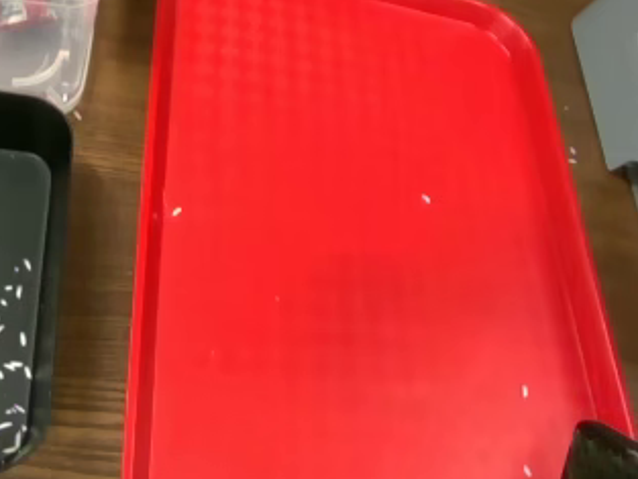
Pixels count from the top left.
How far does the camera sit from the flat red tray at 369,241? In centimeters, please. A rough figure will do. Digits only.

41

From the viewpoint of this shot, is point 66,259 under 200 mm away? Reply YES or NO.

NO

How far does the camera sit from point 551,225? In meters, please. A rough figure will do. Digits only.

0.47

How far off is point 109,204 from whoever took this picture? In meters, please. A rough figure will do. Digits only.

0.36

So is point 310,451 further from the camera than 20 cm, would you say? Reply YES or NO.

YES

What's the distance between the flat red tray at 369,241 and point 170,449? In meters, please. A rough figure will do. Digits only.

0.17

